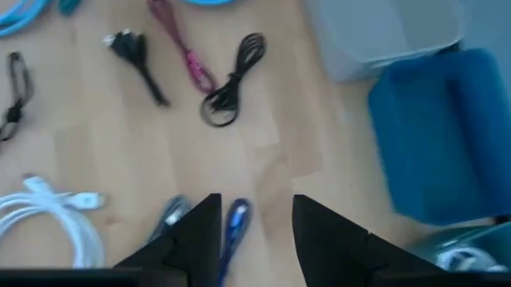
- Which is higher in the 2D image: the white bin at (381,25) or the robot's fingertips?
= The white bin at (381,25)
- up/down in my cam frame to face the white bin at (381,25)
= up
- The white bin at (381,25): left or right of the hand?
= right
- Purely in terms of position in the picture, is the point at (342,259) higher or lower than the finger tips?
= Lower
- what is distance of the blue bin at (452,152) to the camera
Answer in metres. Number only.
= 0.390
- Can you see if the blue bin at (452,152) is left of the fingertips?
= No
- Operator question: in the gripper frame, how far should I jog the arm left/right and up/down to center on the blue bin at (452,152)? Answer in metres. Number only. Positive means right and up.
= [0.275, -0.078]
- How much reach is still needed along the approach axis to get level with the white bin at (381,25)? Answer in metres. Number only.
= 0.356
